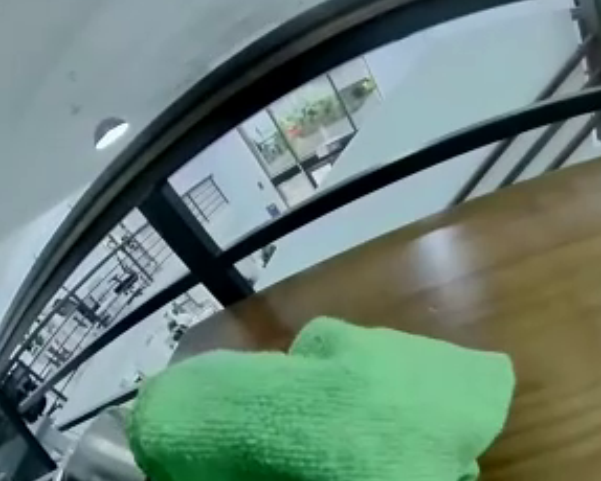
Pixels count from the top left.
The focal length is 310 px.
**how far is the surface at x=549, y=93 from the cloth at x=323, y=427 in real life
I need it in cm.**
I get 210.8 centimeters.

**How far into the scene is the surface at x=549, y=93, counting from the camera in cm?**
Depth: 144.0 centimeters.

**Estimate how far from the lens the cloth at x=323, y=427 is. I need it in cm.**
Looks like 6.9 centimeters.

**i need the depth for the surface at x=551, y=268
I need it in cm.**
19.7 centimeters or so.

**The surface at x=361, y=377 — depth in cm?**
It's about 7.9 centimeters away.

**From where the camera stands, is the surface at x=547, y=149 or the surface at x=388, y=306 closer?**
That would be the surface at x=388, y=306.

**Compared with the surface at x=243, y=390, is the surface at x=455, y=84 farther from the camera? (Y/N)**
Y

